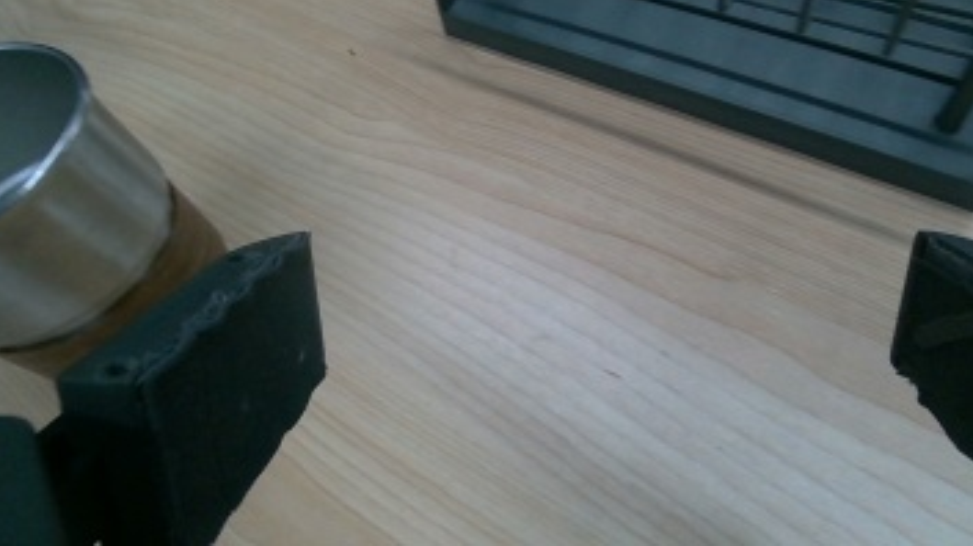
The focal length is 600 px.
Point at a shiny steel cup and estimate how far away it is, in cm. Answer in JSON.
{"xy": [73, 191], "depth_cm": 14.5}
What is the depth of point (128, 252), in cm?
16.5
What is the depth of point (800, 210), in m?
0.21
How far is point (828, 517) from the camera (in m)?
0.15
